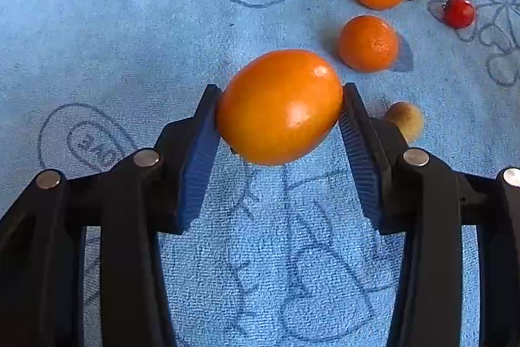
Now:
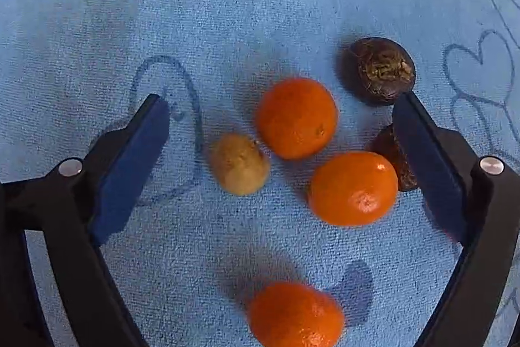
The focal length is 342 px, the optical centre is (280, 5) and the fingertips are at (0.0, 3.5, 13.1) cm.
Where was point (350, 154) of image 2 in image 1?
out of view
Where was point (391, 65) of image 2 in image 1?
out of view
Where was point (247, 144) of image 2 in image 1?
out of view
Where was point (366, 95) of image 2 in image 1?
out of view
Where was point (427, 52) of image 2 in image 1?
out of view
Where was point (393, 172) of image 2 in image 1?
out of view
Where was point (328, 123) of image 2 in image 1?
out of view
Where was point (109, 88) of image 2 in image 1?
out of view
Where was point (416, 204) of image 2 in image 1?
[423, 8]
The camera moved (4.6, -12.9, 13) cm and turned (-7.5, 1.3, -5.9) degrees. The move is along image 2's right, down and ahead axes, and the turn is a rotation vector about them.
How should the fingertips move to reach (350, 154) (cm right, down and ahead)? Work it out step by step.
Same point in image 1: out of view, so can't triangulate
Depth by eye ≈ 14.0 cm
Right of the camera ≈ 3.1 cm
Down from the camera ≈ 6.7 cm
Offset = (right, down, depth) - fingertips = (3.1, 6.7, 14.0) - (0.0, 3.5, 13.1) = (3.1, 3.2, 0.9) cm
Would closing now pinch that exact spot? no
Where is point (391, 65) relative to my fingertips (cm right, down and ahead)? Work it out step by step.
Same point in image 1: out of view, so can't triangulate
Depth by eye ≈ 17.6 cm
Right of the camera ≈ 6.0 cm
Down from the camera ≈ 3.2 cm
Offset = (right, down, depth) - fingertips = (6.0, 3.2, 17.6) - (0.0, 3.5, 13.1) = (6.0, -0.3, 4.5) cm
Would closing now pinch that exact spot? no
